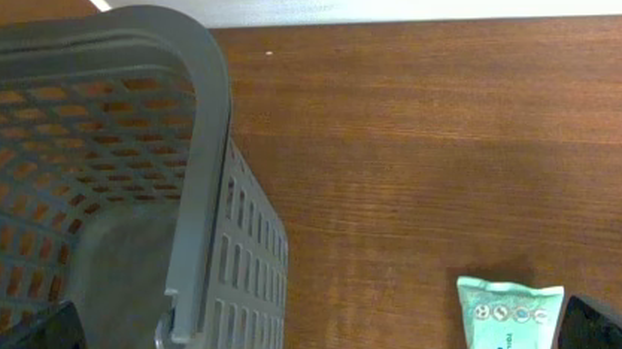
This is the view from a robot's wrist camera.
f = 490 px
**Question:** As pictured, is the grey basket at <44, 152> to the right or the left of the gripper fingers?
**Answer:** left

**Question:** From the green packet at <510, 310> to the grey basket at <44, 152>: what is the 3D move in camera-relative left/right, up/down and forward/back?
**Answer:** 15.6 in left, 5.1 in up and 0.8 in forward

